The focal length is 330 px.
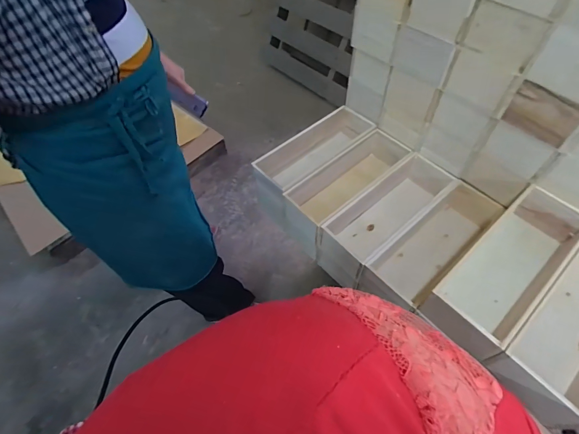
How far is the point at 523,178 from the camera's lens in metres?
0.67

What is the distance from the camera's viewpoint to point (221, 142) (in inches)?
68.07

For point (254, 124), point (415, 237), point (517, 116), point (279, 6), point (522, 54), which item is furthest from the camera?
point (279, 6)

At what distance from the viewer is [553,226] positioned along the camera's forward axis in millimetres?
681

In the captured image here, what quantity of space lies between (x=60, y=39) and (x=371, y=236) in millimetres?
699

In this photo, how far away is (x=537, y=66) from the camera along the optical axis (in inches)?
21.45

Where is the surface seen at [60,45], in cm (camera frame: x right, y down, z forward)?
(-30.1, -22.5, 43.6)

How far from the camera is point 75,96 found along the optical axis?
0.46 metres

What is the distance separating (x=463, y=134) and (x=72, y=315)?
4.850 feet

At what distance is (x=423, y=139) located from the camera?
81.3 cm

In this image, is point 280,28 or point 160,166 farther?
point 280,28

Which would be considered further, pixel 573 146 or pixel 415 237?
pixel 415 237

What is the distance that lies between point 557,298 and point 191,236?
0.84 metres

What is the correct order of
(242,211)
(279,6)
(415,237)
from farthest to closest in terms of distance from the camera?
1. (279,6)
2. (242,211)
3. (415,237)

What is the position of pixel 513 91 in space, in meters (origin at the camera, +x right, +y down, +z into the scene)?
(0.400, -0.226, 0.594)

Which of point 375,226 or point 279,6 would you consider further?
point 279,6

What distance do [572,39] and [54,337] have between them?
1683 mm

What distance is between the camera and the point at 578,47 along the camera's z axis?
494 millimetres

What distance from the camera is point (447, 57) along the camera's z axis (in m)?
0.65

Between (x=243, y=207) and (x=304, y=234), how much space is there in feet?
2.70

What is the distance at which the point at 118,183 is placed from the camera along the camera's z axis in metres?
0.71

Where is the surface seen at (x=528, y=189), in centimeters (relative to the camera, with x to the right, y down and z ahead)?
(48.7, -5.6, 67.5)

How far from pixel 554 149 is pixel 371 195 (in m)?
0.36
